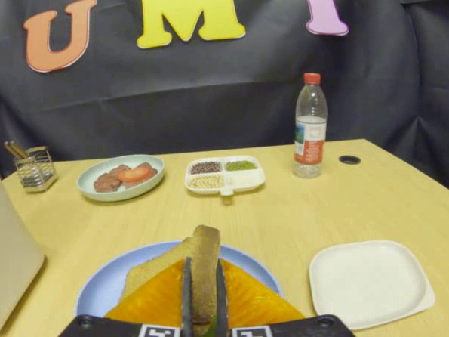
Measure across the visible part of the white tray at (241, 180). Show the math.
Real size ≈ 16.3 cm
Edges: (186, 176), (264, 176)
Size in pixels = 264 - 186 = 78 px
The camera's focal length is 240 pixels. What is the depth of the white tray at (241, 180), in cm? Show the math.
Distance from the camera = focal length × real size / size in pixels = 240 × 16.3 / 78 = 50.2 cm
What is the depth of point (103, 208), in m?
0.425
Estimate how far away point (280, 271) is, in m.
0.250
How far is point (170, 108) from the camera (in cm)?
76.3
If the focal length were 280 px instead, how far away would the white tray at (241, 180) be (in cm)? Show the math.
Distance from the camera = focal length × real size / size in pixels = 280 × 16.3 / 78 = 58.5 cm
